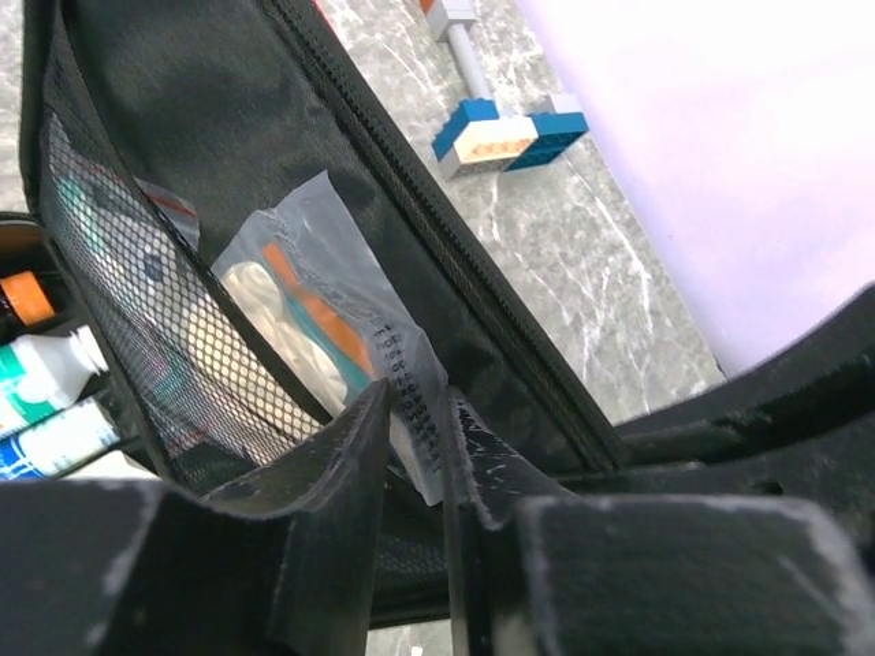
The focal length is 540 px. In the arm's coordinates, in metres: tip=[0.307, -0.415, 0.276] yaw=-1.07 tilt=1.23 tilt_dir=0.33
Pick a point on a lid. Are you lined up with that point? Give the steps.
Lid: at (29, 301)
Where the gripper would land, going straight down: (414, 395)
Gap right in the picture: about -0.145 m
Gap up in the picture: about 0.075 m
Picture right, in the arm's axes = (cos(yaw), sin(yaw)) = (cos(-1.07), sin(-1.07)) = (0.480, -0.877)
Picture up, in the arm's axes = (-sin(yaw), cos(yaw)) = (0.877, 0.480)
Move = gap right * picture right + gap up * picture up = -0.145 * (0.480, -0.877) + 0.075 * (0.877, 0.480) = (-0.004, 0.163) m
Target = tip + move = (0.307, -0.415) + (-0.004, 0.163) = (0.303, -0.252) m
Distance to move = sqrt((-0.004)^2 + 0.163^2) = 0.163 m
Lined up (within 0.02 m)? 0.163 >= 0.02, so no
